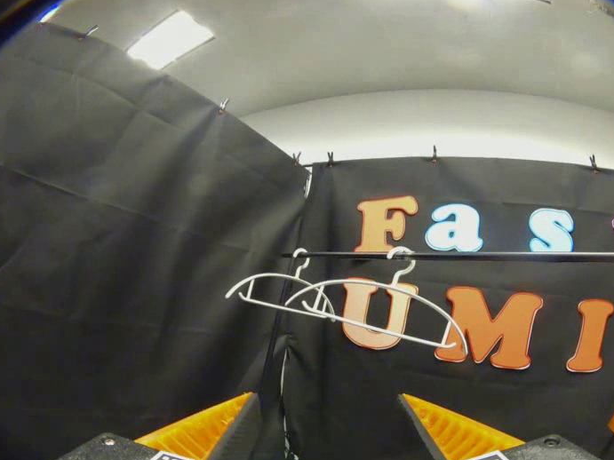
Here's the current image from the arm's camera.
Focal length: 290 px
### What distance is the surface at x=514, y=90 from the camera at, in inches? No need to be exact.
Roughly 66 in.

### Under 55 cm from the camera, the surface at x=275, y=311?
No.

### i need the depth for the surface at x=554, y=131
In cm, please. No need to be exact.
Roughly 135 cm.

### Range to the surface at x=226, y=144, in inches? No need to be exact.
Roughly 45 in.

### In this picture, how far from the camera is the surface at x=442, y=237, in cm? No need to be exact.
Roughly 97 cm.

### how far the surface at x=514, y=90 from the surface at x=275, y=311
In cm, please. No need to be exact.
Roughly 265 cm.

